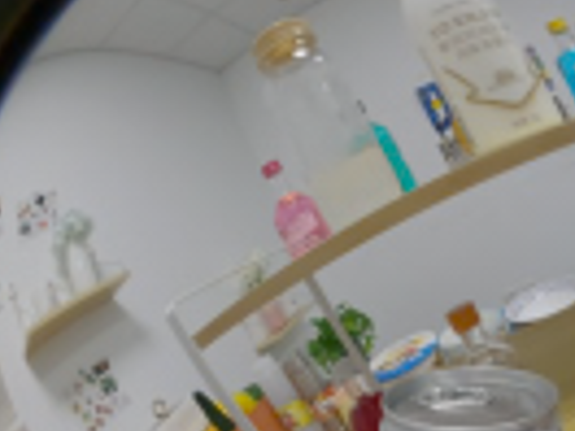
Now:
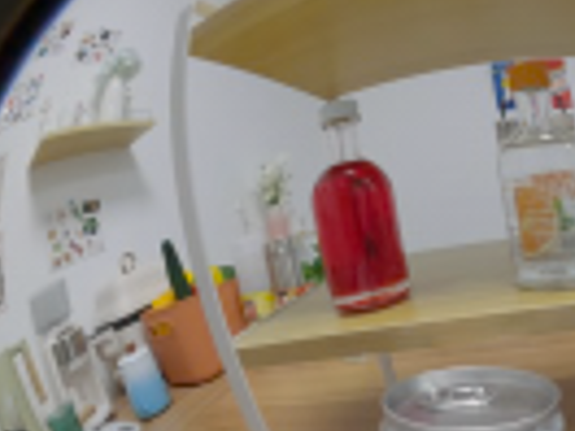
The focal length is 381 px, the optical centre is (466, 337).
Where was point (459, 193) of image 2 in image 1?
[427, 225]
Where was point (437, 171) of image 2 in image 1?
hidden
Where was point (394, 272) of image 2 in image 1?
out of view
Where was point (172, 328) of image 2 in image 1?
out of view
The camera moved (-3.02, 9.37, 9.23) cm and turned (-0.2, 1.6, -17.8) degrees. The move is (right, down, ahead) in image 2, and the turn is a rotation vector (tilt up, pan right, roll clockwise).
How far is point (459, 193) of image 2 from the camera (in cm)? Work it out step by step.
Match in image 1: (427, 225)
Lens distortion: too large to triangulate
Depth by eye ≈ 183.9 cm
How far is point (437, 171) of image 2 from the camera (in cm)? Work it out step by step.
Match in image 1: hidden, so can't triangulate
Depth by eye ≈ 180.4 cm
